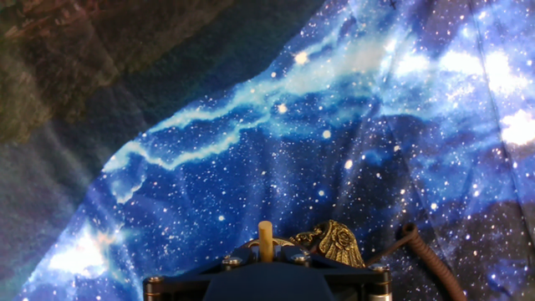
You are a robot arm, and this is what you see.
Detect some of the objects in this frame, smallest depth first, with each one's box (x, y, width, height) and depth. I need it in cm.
ornate bronze figurine: [289, 220, 75, 48]; 35.1 cm
brown coiled cord: [365, 223, 101, 78]; 39.2 cm

